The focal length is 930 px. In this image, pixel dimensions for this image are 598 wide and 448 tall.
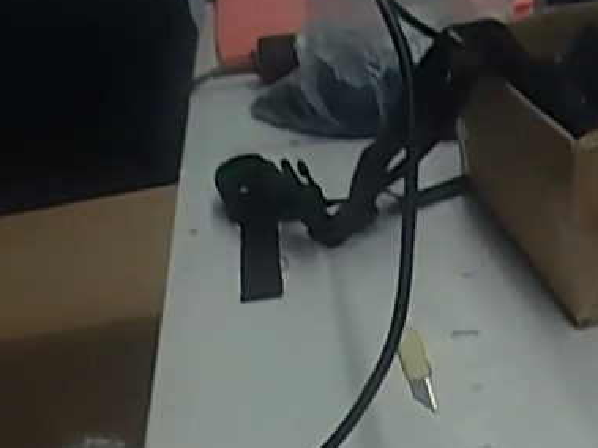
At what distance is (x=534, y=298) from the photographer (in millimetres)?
510

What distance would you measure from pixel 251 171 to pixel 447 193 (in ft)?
0.450

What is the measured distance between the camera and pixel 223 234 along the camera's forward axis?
25.28 inches

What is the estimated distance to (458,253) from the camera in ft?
1.882

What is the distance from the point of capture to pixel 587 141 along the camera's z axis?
0.422m

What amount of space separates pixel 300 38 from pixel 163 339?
311mm

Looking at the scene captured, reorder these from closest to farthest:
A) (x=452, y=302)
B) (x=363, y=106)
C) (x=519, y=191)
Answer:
(x=452, y=302), (x=519, y=191), (x=363, y=106)

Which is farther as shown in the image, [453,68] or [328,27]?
[328,27]

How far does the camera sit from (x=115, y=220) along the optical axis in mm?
751

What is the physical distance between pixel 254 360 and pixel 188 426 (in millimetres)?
70

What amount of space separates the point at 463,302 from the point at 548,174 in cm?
11.3

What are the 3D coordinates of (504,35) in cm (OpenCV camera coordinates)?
(13.4, -12.3, 60.9)

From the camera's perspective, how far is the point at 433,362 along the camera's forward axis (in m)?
0.474

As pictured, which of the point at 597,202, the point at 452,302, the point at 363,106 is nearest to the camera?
the point at 597,202

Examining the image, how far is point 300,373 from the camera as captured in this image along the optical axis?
63.1 cm

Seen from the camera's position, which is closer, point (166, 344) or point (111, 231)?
point (166, 344)

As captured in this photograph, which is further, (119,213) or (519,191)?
(119,213)

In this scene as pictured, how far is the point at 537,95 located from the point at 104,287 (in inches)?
16.37

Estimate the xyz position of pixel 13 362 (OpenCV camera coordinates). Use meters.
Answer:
(-0.185, 0.092, 0.640)

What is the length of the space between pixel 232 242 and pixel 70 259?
196 millimetres

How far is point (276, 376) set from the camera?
63.1 centimetres

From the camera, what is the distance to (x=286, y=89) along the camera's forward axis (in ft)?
2.731

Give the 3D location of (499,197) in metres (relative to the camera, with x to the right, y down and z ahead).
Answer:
(0.131, -0.018, 0.605)
